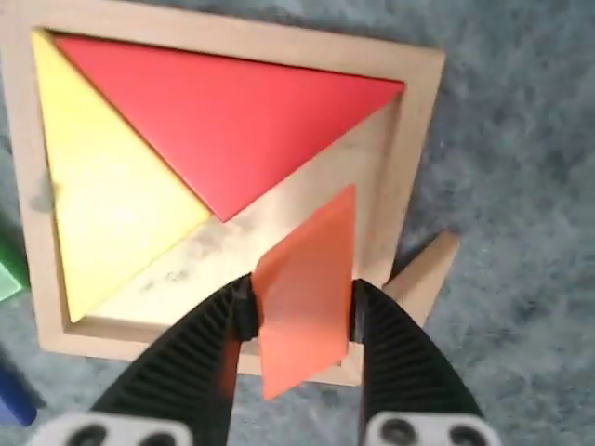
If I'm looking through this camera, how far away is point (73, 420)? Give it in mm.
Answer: 72 mm.
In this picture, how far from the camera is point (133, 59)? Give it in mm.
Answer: 114 mm.
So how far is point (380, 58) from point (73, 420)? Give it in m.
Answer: 0.108 m.
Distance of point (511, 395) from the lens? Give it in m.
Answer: 0.171 m.
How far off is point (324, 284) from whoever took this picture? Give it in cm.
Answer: 11.3 cm.
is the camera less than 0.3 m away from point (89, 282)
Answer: Yes.
